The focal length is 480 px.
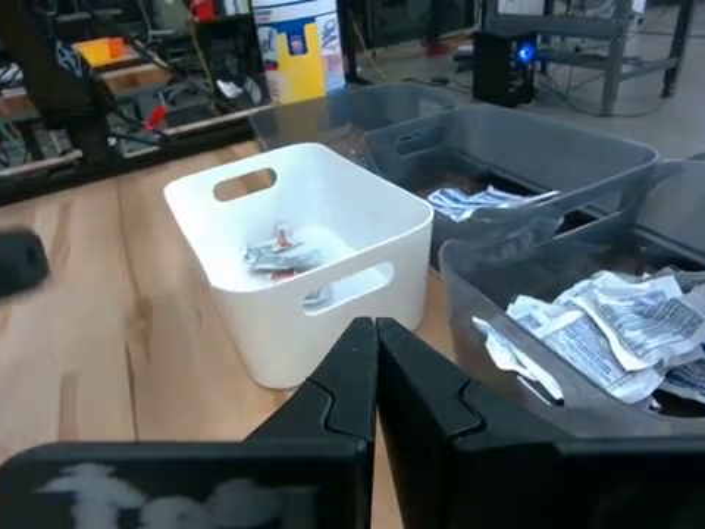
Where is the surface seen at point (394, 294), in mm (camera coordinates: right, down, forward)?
(24, 18, 283)

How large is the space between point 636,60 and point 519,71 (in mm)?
875

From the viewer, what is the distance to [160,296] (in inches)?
15.14

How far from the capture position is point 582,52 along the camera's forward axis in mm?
3582

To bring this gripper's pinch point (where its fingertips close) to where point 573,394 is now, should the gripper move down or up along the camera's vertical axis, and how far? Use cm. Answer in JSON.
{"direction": "down", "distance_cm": 3.0}

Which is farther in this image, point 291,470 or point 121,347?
point 121,347

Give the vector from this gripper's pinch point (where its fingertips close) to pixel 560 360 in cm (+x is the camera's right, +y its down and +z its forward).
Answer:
(6.7, 1.7, 6.3)

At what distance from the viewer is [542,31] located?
3369 mm

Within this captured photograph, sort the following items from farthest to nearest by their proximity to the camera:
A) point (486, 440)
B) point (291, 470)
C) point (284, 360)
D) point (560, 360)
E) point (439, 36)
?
point (439, 36)
point (284, 360)
point (560, 360)
point (486, 440)
point (291, 470)

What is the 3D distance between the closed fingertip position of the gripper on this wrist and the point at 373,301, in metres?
0.167

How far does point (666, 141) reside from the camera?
2870 millimetres

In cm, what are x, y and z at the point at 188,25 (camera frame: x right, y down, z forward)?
(-137.8, -200.5, 392.7)

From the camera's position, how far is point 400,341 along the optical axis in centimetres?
9.1

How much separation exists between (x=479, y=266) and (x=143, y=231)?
36.6cm

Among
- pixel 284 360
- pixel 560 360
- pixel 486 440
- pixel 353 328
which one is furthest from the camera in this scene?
pixel 284 360

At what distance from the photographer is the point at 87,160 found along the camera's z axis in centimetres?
64.2

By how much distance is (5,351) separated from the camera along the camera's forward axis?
1.128ft

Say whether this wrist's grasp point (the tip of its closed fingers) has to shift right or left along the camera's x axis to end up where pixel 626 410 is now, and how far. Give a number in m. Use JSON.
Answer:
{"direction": "right", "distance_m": 0.080}

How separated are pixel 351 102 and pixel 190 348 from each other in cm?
39.8

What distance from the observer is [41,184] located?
2.042 ft

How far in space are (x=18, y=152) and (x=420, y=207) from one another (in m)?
2.987

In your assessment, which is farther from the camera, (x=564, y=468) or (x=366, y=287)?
(x=366, y=287)

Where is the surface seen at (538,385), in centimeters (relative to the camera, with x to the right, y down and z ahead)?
(7.9, 5.1, 20.5)

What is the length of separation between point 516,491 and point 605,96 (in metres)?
3.933

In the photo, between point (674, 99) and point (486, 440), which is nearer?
point (486, 440)

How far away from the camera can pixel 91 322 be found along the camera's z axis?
1.195 ft

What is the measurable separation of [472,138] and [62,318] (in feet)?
1.304
